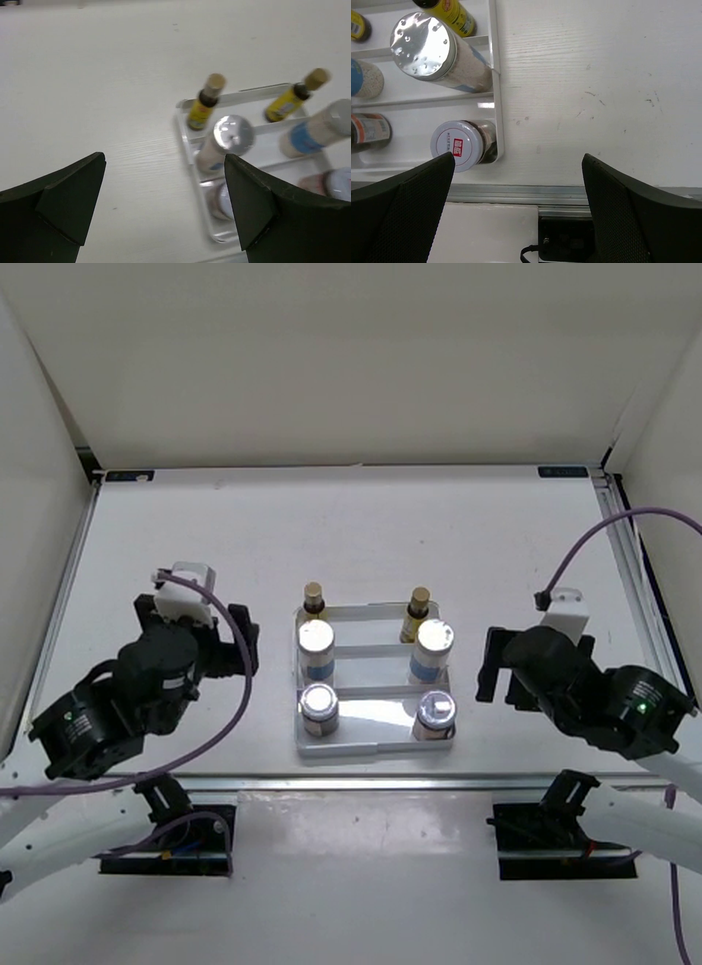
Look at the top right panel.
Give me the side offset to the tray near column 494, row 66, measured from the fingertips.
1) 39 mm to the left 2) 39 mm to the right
1
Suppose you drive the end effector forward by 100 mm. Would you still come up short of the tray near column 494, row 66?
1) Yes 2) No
1
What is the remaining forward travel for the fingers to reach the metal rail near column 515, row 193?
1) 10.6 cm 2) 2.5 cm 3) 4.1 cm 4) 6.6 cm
4
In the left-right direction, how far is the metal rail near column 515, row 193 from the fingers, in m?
0.012 m to the left
